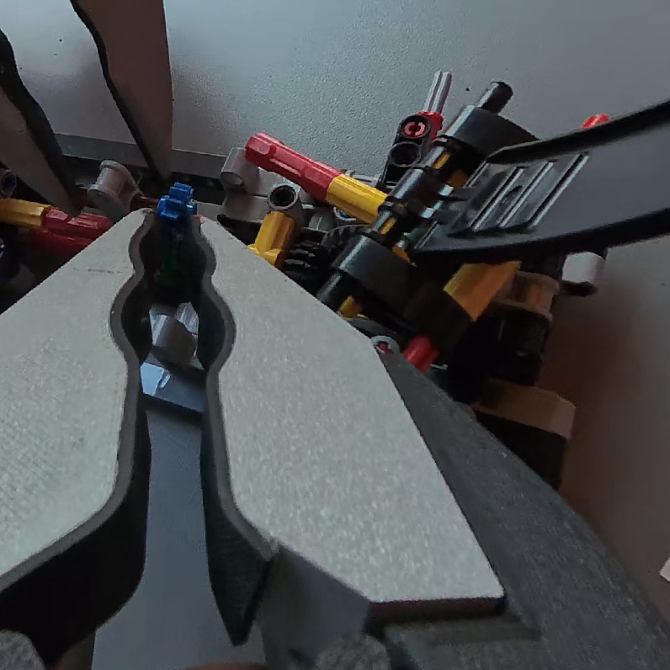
(1) Compare the depth of the spot at (236, 321) and the spot at (82, 445); which is closer to the camera?
Solution: spot at (82, 445)
(2) Could you tell me how far apart the spot at (619, 534) and the spot at (236, 321) really are (mm)?
Solution: 95
(3) what's the real distance the spot at (82, 445) to the spot at (529, 566)
In mm, please.
Solution: 49
(4) Roughly how far is the spot at (233, 109) from the spot at (287, 358) in the actual scene (mm)?
Solution: 136
(5) Find the distance between the spot at (287, 358) and the camera. In mm, please.
Solution: 96
(6) Depth check: which is nearer the camera, the spot at (233, 109) or the spot at (619, 534)?
Solution: spot at (619, 534)
(7) i need the depth for the spot at (529, 566)
In mm, please.
Solution: 76
